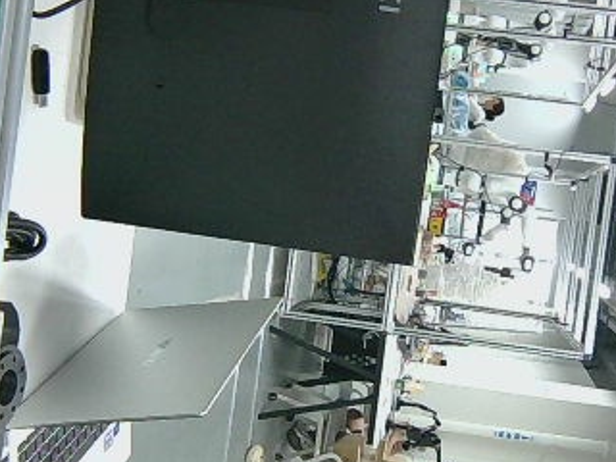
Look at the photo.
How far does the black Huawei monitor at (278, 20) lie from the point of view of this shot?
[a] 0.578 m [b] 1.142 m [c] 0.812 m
c
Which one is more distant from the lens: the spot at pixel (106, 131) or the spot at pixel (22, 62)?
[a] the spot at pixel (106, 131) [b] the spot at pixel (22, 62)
a
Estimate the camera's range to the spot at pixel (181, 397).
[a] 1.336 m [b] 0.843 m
b
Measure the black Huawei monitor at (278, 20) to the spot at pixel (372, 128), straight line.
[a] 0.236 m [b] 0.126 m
b
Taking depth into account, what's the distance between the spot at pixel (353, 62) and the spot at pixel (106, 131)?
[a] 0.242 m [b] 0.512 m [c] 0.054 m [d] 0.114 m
a
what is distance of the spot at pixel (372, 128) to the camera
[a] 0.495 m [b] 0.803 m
b
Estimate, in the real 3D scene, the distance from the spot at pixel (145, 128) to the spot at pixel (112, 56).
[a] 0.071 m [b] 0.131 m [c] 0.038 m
a
